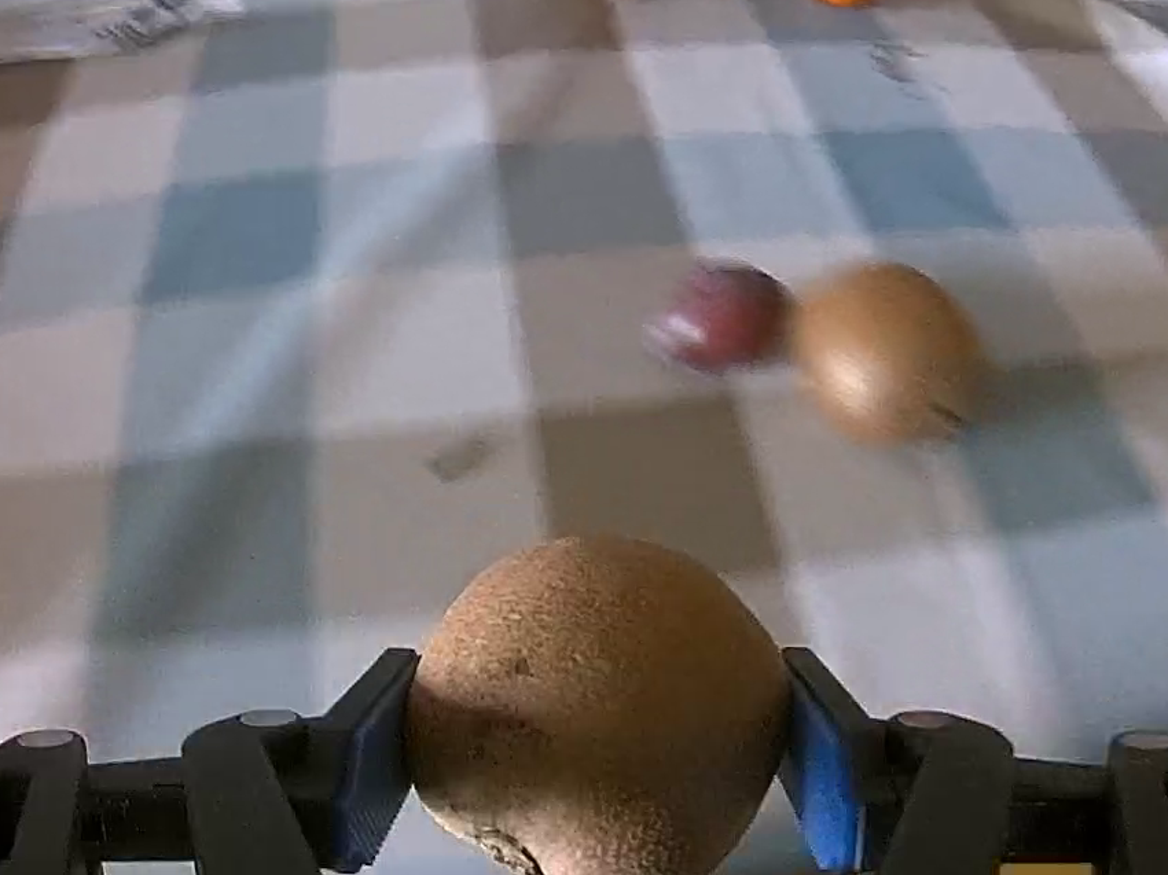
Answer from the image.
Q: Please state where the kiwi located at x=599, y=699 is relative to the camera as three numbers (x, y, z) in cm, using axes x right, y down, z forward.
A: (-0.1, 3.2, 12.0)
